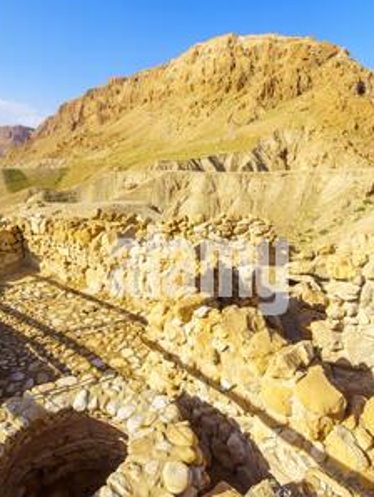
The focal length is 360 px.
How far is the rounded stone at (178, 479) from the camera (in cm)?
268.3
